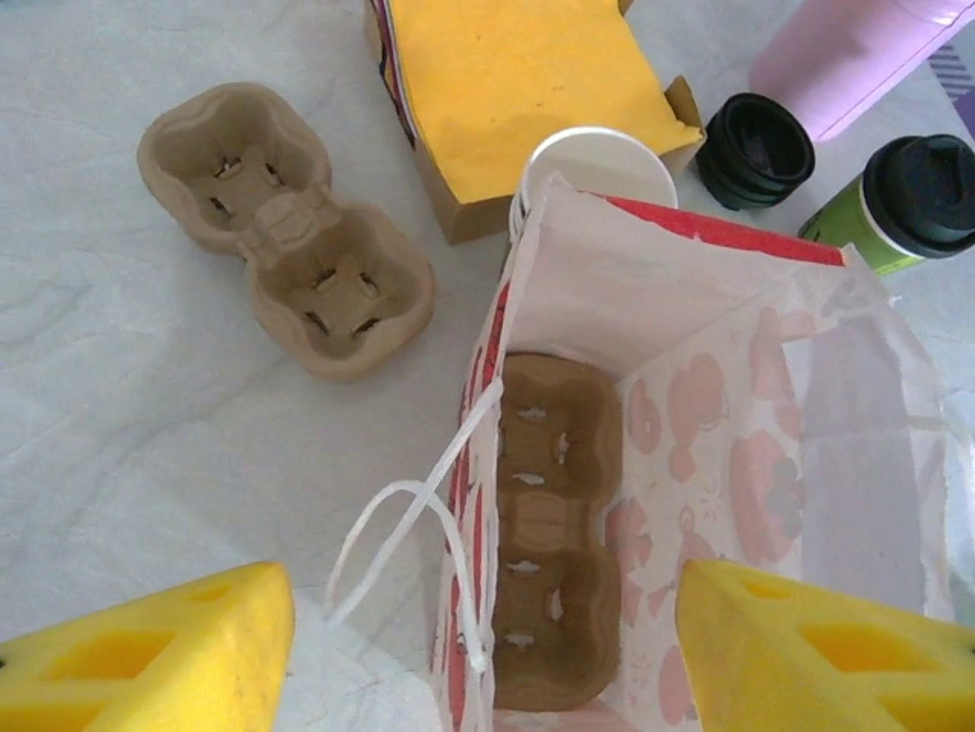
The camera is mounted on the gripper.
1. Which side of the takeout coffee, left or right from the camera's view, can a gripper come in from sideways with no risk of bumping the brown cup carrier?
right
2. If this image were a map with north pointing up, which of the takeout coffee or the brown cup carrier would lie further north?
the takeout coffee
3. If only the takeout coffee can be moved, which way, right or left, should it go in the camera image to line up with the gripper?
left
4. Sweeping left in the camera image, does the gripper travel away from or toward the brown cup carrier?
away from
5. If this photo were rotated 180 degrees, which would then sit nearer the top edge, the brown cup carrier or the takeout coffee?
the brown cup carrier
